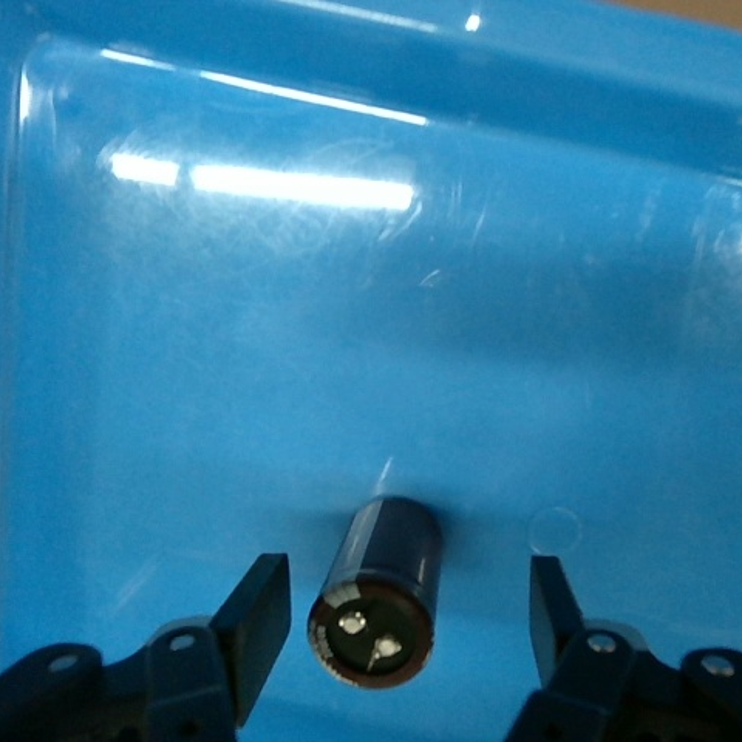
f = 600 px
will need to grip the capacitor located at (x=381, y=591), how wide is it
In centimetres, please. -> Approximately 2.8 cm.
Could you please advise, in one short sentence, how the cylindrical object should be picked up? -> Grip it gently around its sides and avoid touching the metal terminals.
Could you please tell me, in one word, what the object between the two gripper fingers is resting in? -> Tray
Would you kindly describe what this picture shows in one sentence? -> A dark cylindrical capacitor with two metal terminals lies in a shiny blue plastic tray, between the two black fingers of a gripper.
